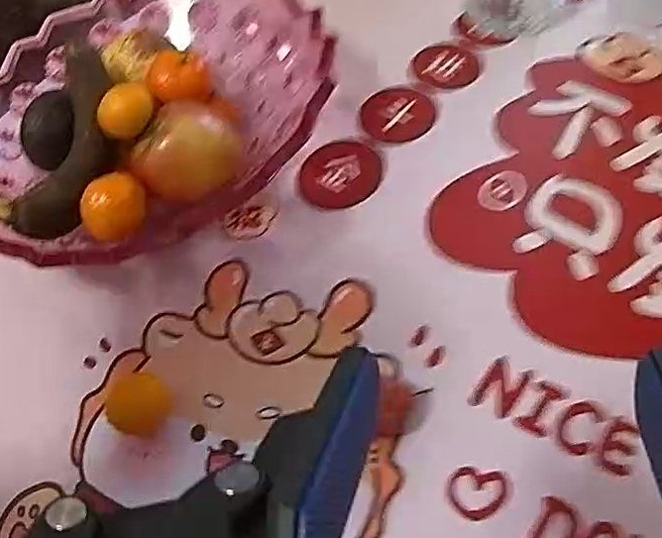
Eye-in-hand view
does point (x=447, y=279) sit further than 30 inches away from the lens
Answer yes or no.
No

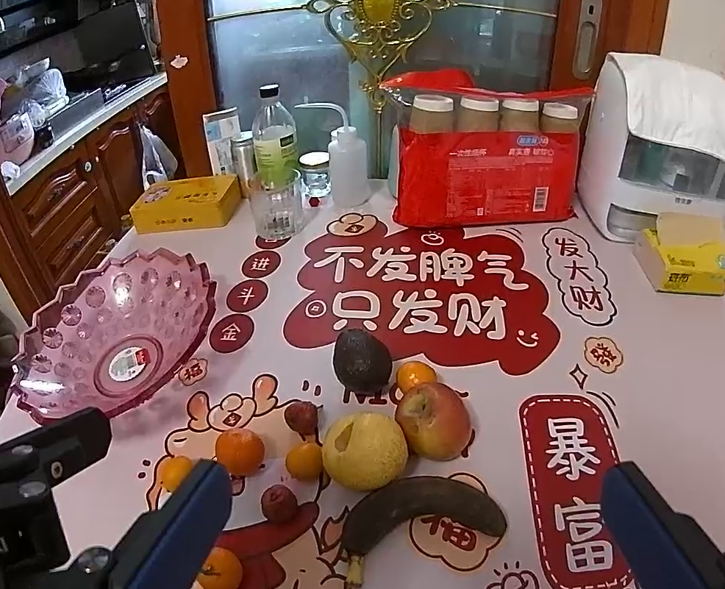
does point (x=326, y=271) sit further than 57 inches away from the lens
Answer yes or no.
No

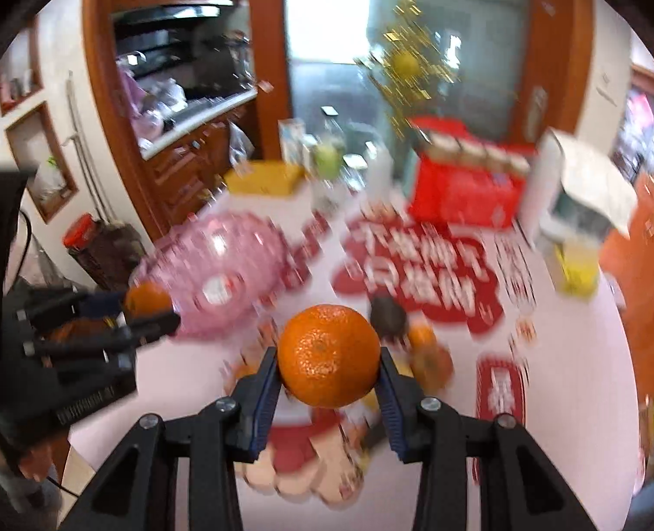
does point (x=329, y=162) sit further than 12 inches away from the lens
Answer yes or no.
Yes

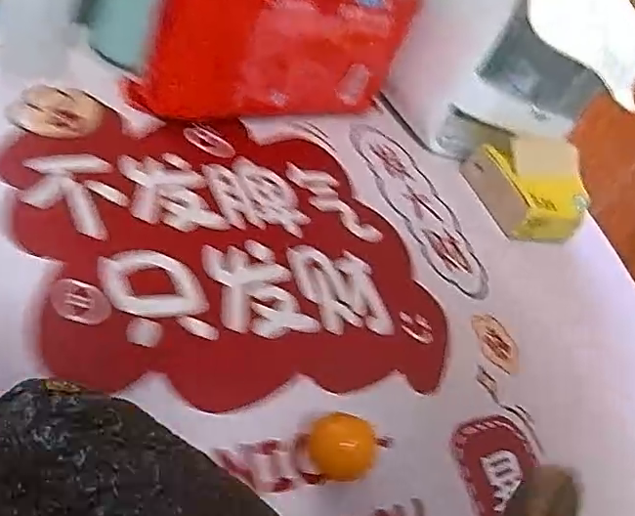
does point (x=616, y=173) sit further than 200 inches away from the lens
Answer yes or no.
No

